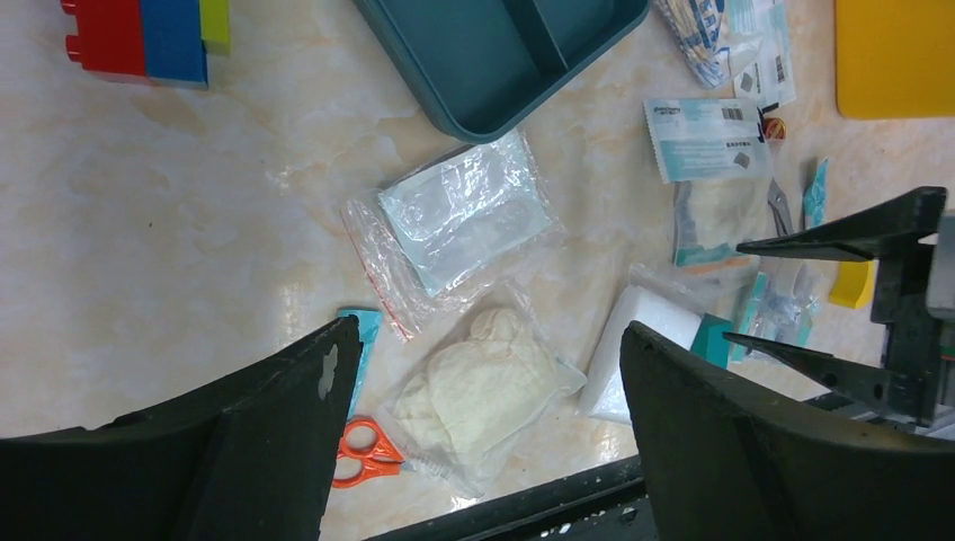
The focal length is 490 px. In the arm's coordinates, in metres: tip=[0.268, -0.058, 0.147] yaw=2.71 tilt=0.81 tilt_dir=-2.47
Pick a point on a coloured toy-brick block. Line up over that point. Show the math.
Coloured toy-brick block: pixel (104, 45)
Where the gripper would land: (380, 267)
Error right in the picture ≈ -0.107 m
Error up in the picture ≈ 0.094 m
Picture right, in the arm's axes = (cos(yaw), sin(yaw)) = (cos(2.71), sin(2.71)) = (-0.908, 0.418)
Picture up, in the arm's axes = (-sin(yaw), cos(yaw)) = (-0.418, -0.908)
Move = error right × picture right + error up × picture up = -0.107 × (-0.908, 0.418) + 0.094 × (-0.418, -0.908) = (0.058, -0.130) m
Target = tip + move = (0.268, -0.058) + (0.058, -0.130) = (0.326, -0.188) m
Length of the move = √(0.058² + (-0.130)²) = 0.142 m
Lined up before moving (within 0.02 m)? 0.142 ≥ 0.02, so no
